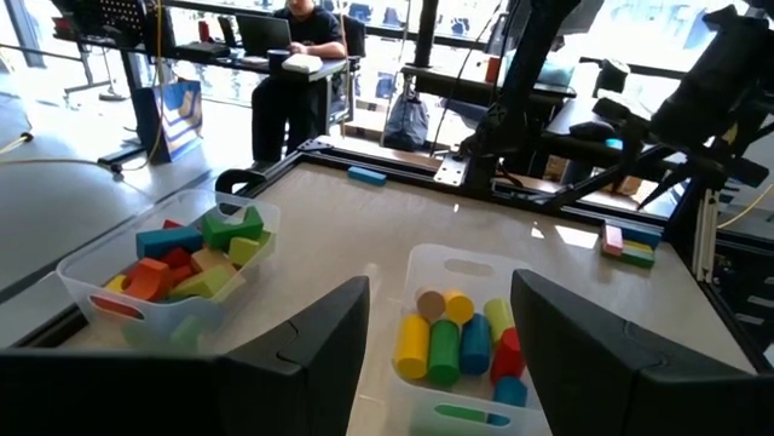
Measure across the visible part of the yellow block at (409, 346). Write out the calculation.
True size ≈ 3.1 cm
Opposite edges: (397, 345), (428, 348)
Apparent size = √((428 − 397)² + (348 − 345)²) = 31 px
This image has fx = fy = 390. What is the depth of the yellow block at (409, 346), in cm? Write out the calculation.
Distance from the camera = focal length × true size / apparent size = 390 × 3.1 / 31 = 39.0 cm
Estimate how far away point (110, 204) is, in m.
2.24
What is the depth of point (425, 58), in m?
1.12
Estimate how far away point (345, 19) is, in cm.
260.9
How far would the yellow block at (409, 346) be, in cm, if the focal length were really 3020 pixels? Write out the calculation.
Distance from the camera = focal length × true size / apparent size = 3020 × 3.1 / 31 = 302.0 cm
